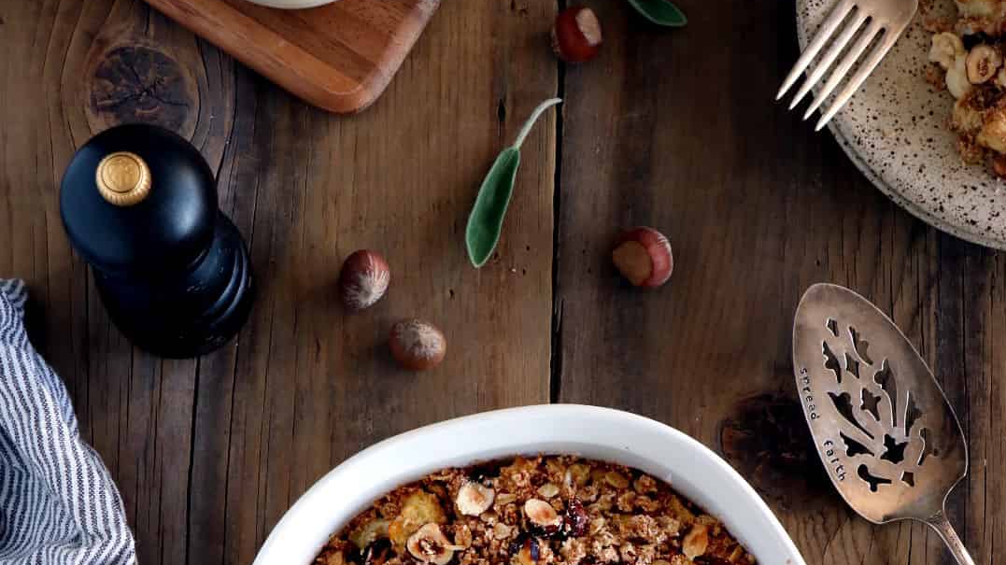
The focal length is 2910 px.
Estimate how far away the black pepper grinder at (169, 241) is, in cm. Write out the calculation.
Endpoints: (102, 130), (213, 351)
Physical span ≈ 8.4 cm
Apparent span = √((213 − 102)² + (351 − 130)²) = 247 px
Depth = focal length × physical span ÷ apparent span = 2910 × 8.4 ÷ 247 = 99.0 cm
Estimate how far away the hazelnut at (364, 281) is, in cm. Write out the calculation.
Endpoints: (364, 249), (364, 311)
Physical span ≈ 2.3 cm
Apparent span = 311 − 249 = 62 px
Depth = focal length × physical span ÷ apparent span = 2910 × 2.3 ÷ 62 = 108.0 cm
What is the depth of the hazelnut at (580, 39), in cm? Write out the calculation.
Endpoints: (575, 6), (575, 63)
Physical span ≈ 2.1 cm
Apparent span = 63 − 6 = 57 px
Depth = focal length × physical span ÷ apparent span = 2910 × 2.1 ÷ 57 = 107.2 cm
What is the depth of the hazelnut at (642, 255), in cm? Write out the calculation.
Endpoints: (610, 259), (674, 260)
Physical span ≈ 2.3 cm
Apparent span = √((674 − 610)² + (260 − 259)²) = 64 px
Depth = focal length × physical span ÷ apparent span = 2910 × 2.3 ÷ 64 = 104.6 cm
